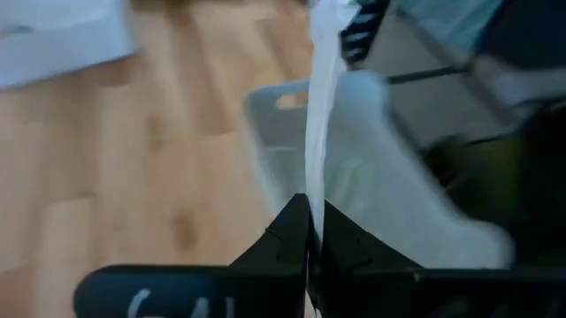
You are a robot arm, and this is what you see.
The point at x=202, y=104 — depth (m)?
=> about 0.342 m
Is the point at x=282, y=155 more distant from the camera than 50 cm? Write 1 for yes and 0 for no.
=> 0
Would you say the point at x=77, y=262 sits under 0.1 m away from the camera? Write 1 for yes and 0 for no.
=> 0
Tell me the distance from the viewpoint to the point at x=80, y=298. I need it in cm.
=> about 3.5 cm
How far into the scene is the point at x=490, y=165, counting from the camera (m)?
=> about 0.274 m
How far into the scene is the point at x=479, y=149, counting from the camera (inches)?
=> about 11.2 in
